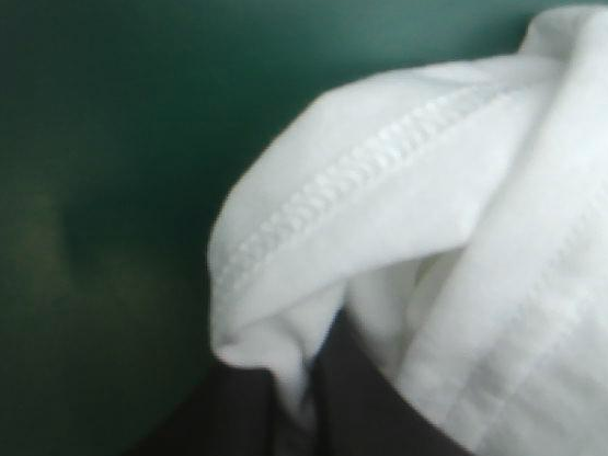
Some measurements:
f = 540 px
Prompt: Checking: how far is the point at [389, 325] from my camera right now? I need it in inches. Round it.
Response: About 4 inches

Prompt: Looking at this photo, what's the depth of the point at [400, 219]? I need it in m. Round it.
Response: About 0.08 metres

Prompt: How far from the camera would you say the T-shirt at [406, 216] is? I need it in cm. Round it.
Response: About 8 centimetres

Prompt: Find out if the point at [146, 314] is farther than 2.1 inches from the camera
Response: Yes

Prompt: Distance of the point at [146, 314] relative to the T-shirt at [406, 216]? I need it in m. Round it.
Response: About 0.06 metres

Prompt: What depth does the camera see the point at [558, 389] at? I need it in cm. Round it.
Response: About 10 centimetres

